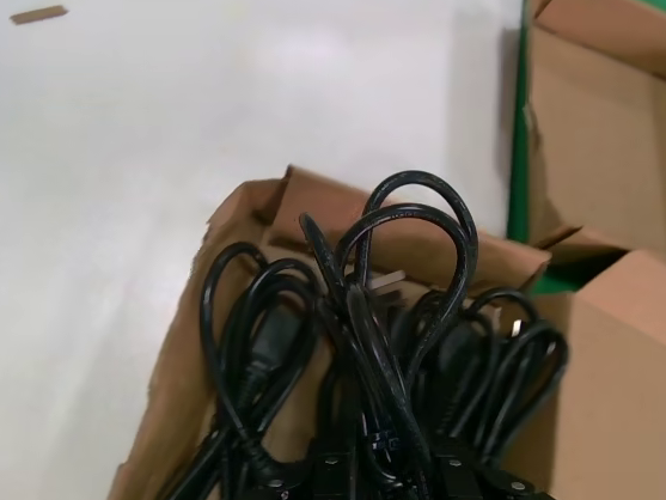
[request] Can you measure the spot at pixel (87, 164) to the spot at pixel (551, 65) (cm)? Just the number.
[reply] 38.9
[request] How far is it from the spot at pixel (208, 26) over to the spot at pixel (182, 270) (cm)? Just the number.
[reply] 18.9
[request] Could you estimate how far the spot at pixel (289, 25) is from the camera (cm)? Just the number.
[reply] 37.3
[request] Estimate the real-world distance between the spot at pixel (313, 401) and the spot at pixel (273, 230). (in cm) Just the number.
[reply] 10.8
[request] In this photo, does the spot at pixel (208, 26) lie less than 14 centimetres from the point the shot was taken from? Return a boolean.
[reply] false
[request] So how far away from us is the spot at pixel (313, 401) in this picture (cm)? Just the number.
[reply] 28.0
